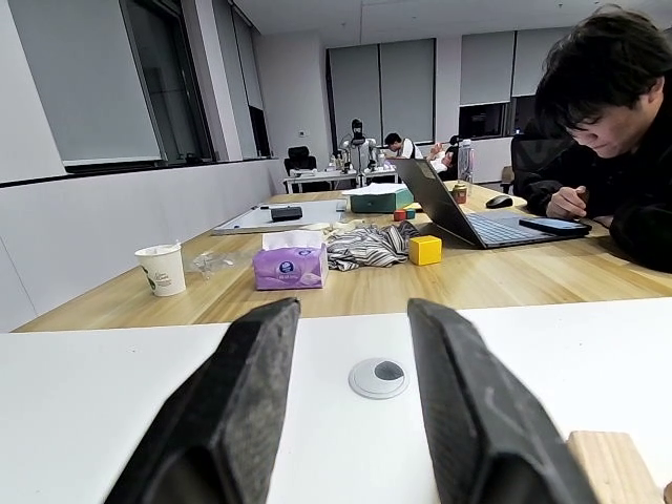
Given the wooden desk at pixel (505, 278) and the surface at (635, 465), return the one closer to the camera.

The surface at (635, 465), by the look of it.

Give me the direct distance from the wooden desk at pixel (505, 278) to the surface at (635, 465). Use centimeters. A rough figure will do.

About 35 centimeters.

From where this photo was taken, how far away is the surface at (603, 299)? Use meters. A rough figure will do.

Estimated at 0.42 meters.

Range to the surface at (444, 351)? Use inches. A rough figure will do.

3 inches or so.

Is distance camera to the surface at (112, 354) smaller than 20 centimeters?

No

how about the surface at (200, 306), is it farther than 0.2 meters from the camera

Yes

